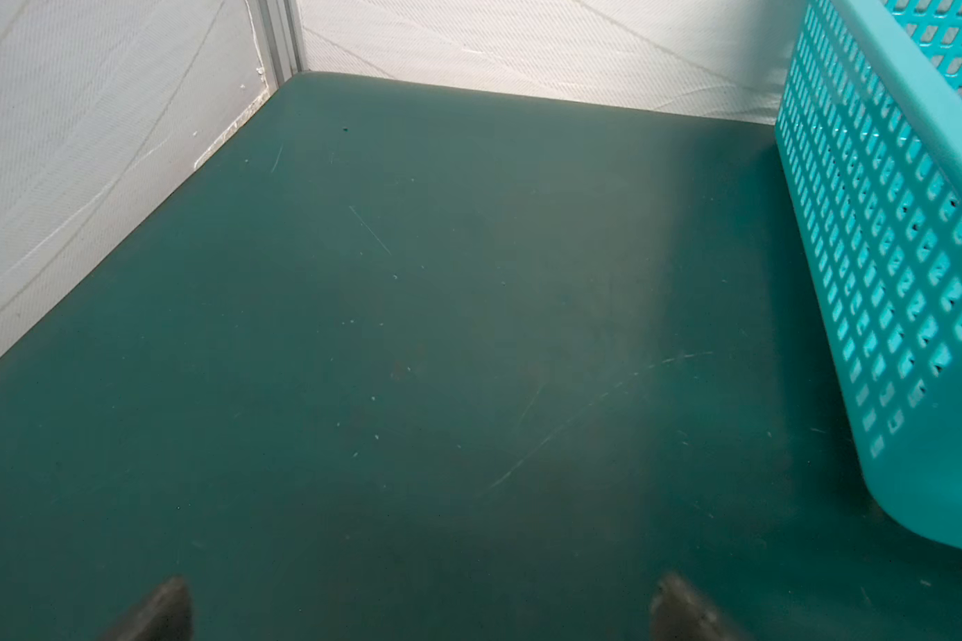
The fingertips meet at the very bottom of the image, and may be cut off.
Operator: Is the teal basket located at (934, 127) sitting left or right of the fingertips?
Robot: right
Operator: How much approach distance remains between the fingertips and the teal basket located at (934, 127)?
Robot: 0.071 meters
